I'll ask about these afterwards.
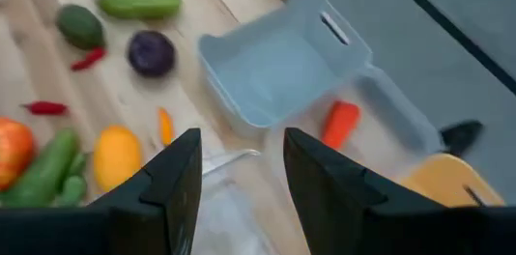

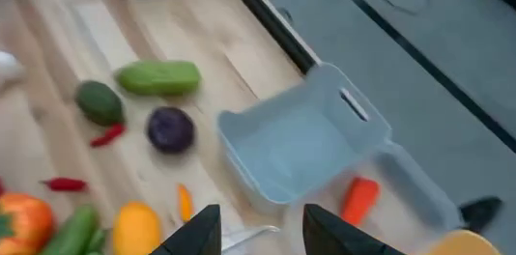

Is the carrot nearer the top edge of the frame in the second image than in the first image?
no
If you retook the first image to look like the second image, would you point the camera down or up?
up
